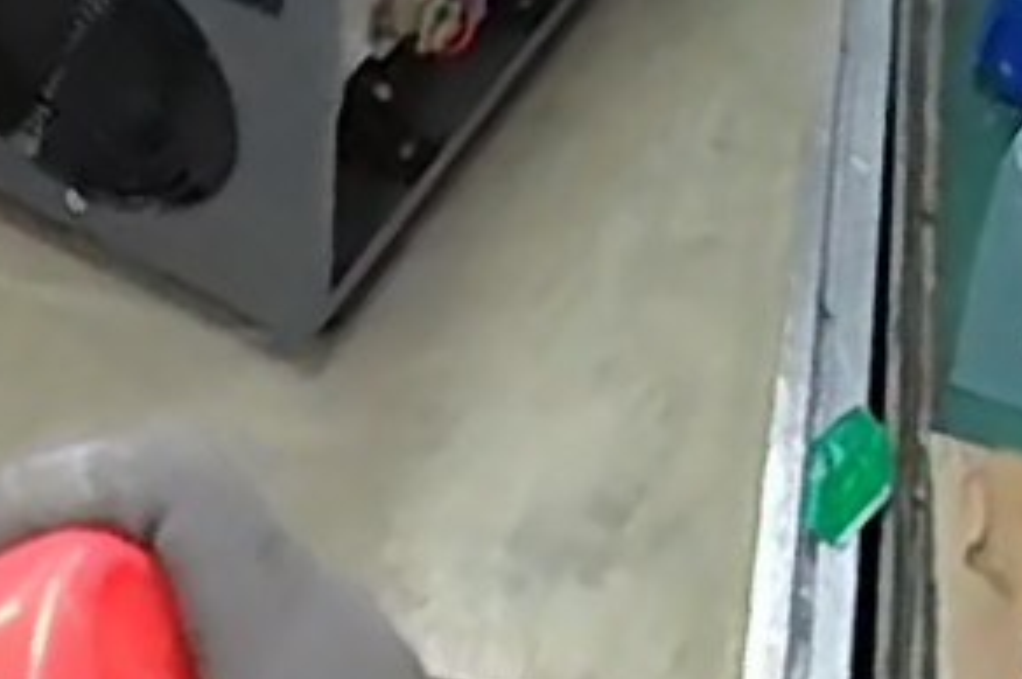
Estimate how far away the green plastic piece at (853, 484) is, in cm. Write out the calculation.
Endpoints: (856, 406), (841, 545)
Physical size ≈ 5.6 cm
Apparent size = √((856 - 841)² + (545 - 406)²) = 140 px
Focal length ≈ 1950 px
Distance = focal length × physical size / apparent size = 1950 × 5.6 / 140 = 78.0 cm
